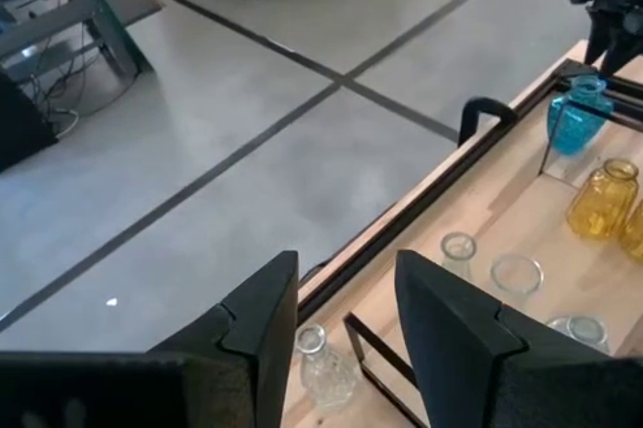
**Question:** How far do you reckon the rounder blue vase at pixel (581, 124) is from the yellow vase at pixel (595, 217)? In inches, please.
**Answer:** 7.7 inches

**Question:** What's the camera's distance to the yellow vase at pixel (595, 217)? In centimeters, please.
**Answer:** 53.2 centimeters

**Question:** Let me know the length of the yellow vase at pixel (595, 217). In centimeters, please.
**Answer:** 11.2 centimeters

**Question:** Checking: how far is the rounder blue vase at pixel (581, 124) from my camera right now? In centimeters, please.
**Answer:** 65.4 centimeters

